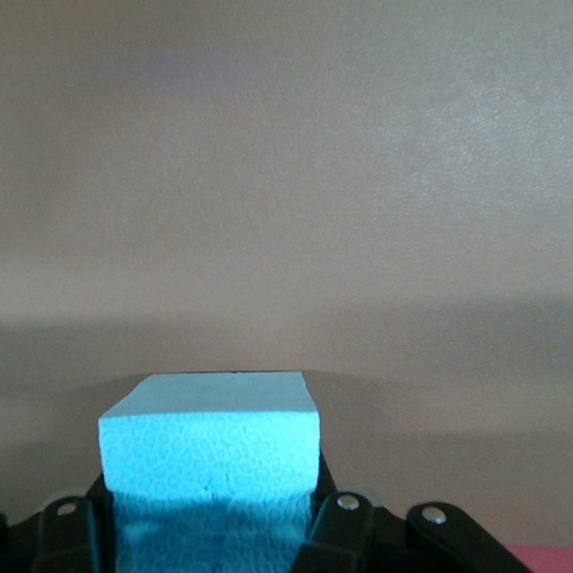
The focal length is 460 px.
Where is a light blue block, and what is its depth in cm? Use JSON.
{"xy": [213, 454], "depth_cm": 12.1}
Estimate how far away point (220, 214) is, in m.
0.188
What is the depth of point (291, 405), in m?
0.130
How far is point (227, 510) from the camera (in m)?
0.122
